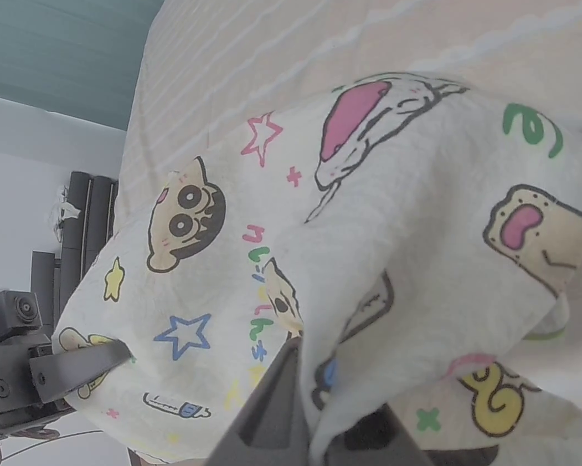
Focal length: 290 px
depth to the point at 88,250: 191 centimetres
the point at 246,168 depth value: 12 centimetres
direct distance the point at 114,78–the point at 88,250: 125 centimetres
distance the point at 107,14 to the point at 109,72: 49 centimetres
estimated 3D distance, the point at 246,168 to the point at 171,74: 73 centimetres
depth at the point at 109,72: 156 centimetres
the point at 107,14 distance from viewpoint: 113 centimetres
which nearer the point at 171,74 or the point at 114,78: the point at 171,74
